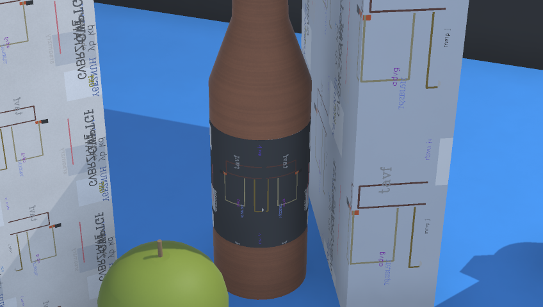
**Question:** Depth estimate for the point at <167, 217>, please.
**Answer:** 692 mm

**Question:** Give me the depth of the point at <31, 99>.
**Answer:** 509 mm

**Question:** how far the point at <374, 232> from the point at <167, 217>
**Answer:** 187 mm

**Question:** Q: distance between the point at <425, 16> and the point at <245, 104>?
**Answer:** 113 mm

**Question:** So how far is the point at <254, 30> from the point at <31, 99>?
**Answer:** 124 mm

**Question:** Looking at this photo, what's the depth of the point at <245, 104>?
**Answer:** 544 mm

